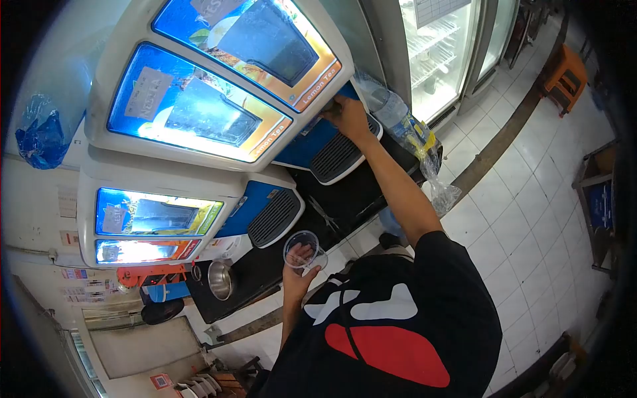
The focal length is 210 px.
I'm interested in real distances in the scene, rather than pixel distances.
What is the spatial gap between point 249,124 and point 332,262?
1.316m

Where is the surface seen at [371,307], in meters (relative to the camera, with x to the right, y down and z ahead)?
(0.101, 0.200, 0.322)

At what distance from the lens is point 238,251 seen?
86.7 centimetres

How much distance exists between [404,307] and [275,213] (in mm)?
541

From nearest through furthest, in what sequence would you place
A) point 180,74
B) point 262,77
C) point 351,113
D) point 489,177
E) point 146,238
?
point 180,74, point 262,77, point 146,238, point 351,113, point 489,177

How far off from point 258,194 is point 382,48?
1.905 feet

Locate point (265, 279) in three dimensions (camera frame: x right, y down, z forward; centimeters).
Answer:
(-22.0, 36.2, 83.2)

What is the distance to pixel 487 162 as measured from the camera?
1087 mm

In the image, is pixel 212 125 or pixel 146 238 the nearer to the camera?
pixel 212 125

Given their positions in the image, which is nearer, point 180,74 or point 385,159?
point 180,74

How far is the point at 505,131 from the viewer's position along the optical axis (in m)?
1.007

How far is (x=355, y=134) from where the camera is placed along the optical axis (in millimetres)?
403

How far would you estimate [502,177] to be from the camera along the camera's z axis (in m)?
1.020

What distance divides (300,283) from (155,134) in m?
0.405

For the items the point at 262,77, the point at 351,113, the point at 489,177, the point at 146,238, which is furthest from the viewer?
the point at 489,177

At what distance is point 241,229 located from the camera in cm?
75.5

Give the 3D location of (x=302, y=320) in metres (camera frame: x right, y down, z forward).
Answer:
(-0.026, 0.257, 0.369)

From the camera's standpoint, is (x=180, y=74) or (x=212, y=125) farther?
(x=212, y=125)

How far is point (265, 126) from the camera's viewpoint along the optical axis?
29.5 cm

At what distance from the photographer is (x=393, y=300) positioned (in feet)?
0.990

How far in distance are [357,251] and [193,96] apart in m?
1.400

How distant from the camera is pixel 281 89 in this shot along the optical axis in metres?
0.251

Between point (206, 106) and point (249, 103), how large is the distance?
5.9 centimetres
